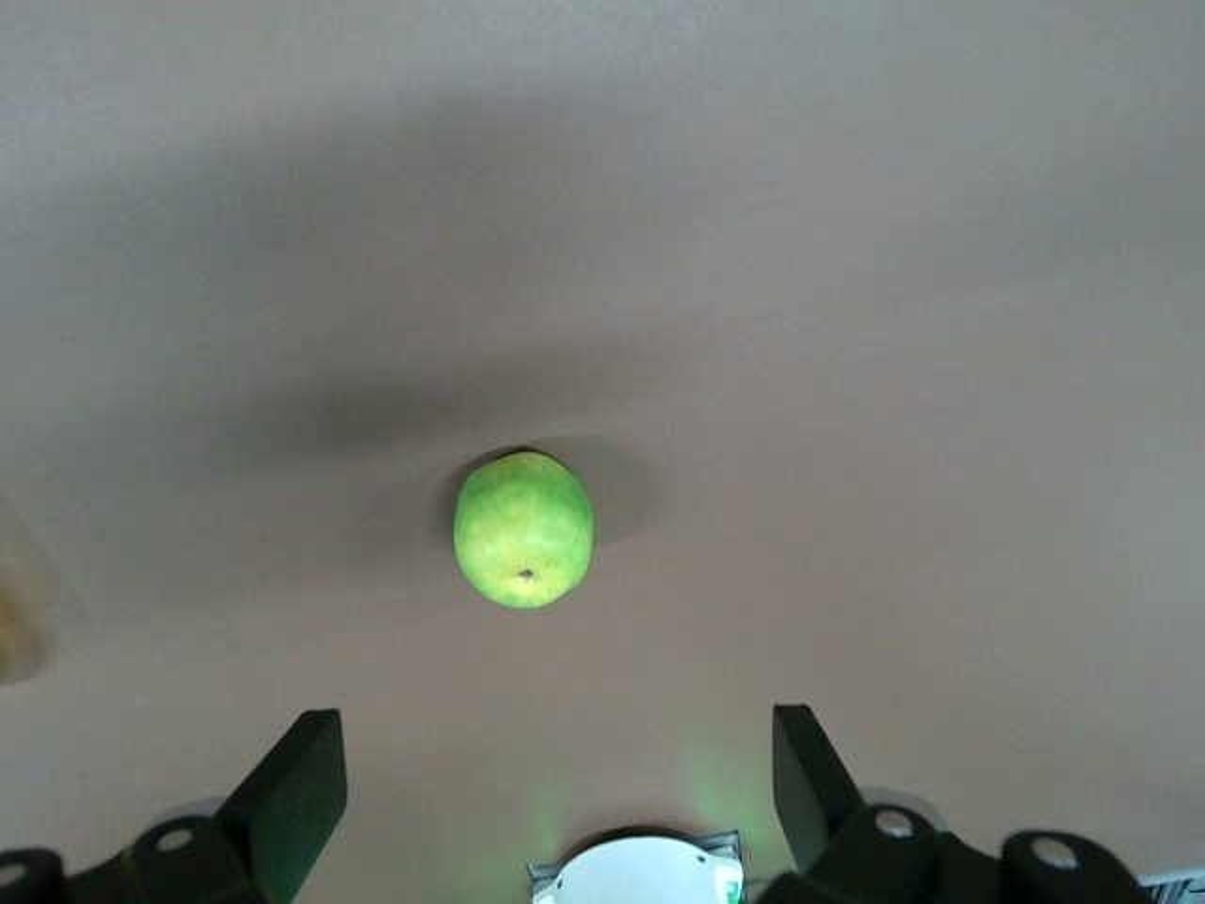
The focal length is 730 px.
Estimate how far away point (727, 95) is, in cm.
33.6
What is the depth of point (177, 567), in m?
0.45
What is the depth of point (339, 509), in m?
0.44
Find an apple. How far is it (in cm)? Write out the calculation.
Pixel: (524, 530)
Edges: (489, 462), (557, 597)
Size in pixels = √((557 − 489)² + (597 − 462)²) = 151 px
Physical size ≈ 8.3 cm
Depth = focal length × physical size ÷ size in pixels = 730 × 8.3 ÷ 151 = 40.1 cm
